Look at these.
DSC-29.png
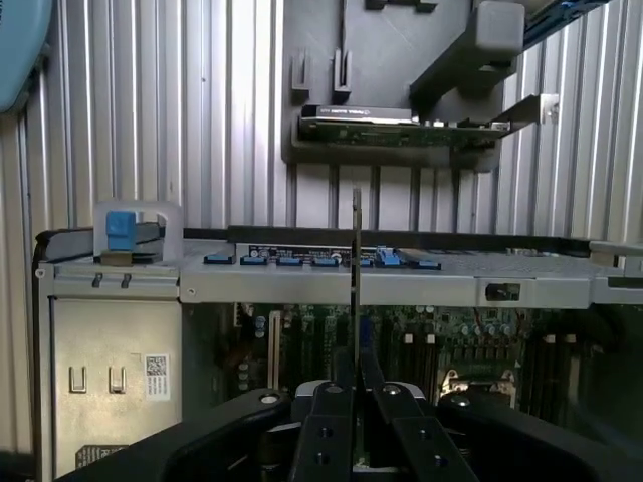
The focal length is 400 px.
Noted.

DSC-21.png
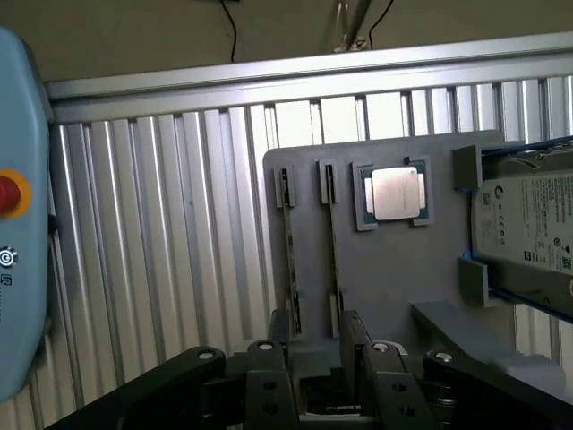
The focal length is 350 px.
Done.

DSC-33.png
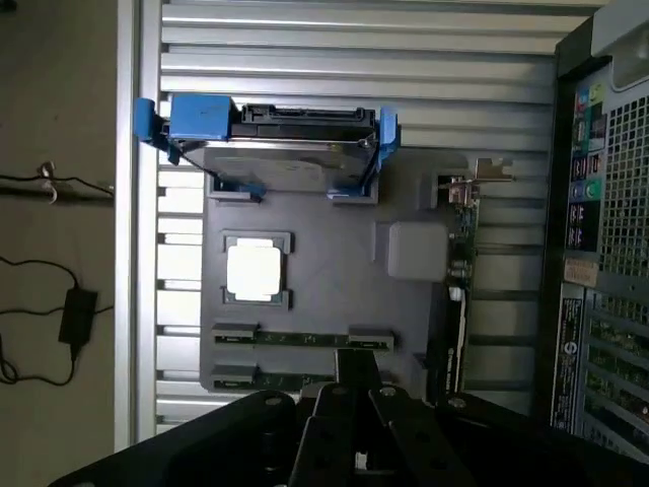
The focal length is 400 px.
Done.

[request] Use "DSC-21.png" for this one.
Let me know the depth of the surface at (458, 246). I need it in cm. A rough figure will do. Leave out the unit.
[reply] 30
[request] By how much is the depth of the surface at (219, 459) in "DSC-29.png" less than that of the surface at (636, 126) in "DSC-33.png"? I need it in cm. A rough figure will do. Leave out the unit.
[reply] 16
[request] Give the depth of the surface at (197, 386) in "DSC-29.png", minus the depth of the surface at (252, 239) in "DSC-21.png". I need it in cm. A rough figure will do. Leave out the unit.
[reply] -6
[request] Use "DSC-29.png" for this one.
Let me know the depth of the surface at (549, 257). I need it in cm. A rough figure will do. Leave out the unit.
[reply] 33
